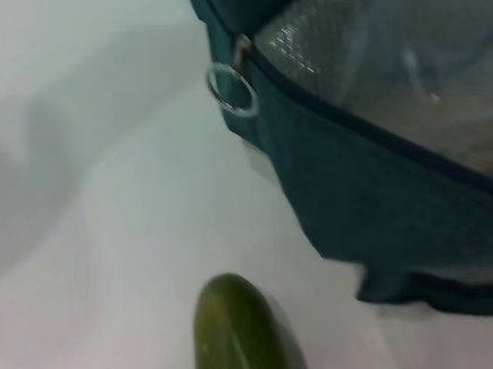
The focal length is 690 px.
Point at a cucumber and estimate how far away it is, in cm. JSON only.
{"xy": [236, 335], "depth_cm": 29.0}
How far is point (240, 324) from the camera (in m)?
0.29
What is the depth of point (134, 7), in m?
0.48
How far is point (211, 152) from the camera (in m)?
0.39
